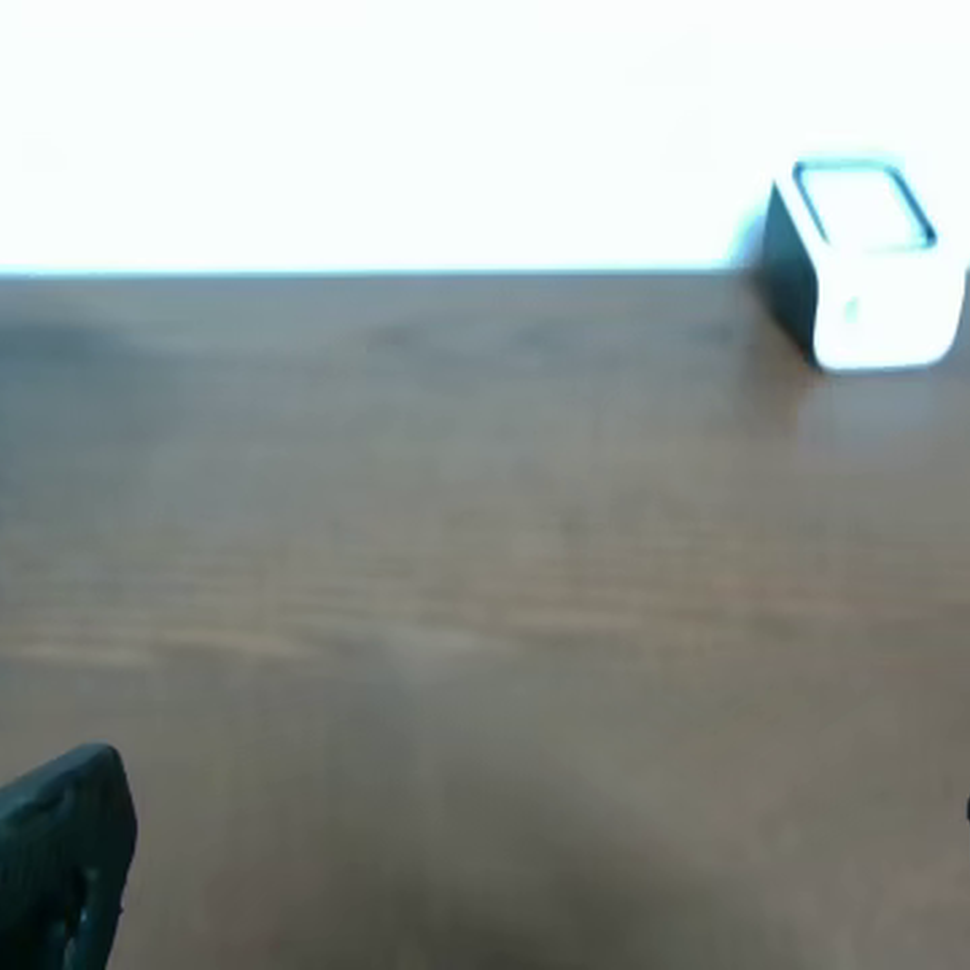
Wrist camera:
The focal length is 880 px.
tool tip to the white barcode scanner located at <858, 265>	442 millimetres
